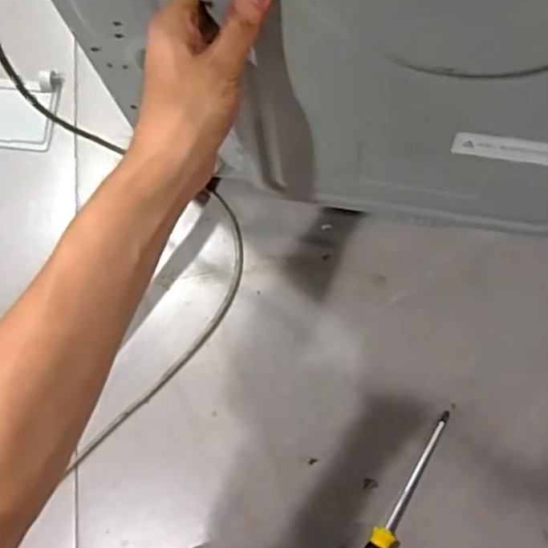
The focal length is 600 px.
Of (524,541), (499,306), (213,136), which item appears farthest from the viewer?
(499,306)

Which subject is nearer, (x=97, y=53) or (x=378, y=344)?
(x=97, y=53)

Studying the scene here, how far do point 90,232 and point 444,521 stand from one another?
0.51 m

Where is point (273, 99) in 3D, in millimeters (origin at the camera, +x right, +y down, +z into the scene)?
(0, -126, 458)

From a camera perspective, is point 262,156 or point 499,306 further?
point 499,306

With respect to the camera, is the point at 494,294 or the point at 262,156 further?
the point at 494,294

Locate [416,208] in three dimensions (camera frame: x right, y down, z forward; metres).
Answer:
(0.132, -0.060, 0.555)

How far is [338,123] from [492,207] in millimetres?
163

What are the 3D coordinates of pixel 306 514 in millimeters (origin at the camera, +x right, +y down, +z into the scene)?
(37, 272, 659)

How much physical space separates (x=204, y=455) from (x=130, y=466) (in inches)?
3.42

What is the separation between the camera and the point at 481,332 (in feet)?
2.29

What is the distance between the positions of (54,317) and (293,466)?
0.41m

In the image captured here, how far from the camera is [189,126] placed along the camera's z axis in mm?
355

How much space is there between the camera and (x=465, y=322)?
70.1cm

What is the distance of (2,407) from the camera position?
324 mm

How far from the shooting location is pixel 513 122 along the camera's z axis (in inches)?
16.55

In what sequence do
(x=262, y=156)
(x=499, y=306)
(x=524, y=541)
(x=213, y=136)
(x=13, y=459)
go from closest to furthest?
(x=13, y=459) < (x=213, y=136) < (x=262, y=156) < (x=524, y=541) < (x=499, y=306)

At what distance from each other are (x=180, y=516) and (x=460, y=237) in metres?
0.47

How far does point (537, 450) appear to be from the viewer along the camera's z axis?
64.8cm

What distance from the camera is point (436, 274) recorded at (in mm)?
717

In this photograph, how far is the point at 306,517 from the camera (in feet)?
2.16

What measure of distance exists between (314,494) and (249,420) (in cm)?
11.4

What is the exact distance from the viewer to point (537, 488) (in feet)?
2.10
